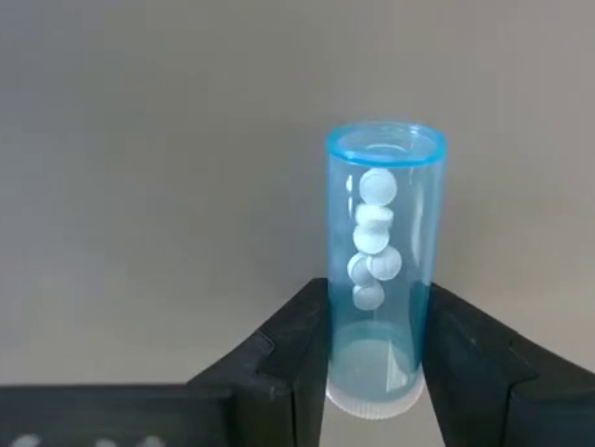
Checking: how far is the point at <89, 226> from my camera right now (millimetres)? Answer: 102mm
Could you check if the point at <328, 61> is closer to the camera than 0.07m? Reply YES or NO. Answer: NO
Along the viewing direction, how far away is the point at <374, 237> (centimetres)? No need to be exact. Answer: 9cm
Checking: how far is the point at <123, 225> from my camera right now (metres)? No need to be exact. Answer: 0.10m
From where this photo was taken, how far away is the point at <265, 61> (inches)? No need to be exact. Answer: 3in
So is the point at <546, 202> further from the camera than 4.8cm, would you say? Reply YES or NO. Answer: YES
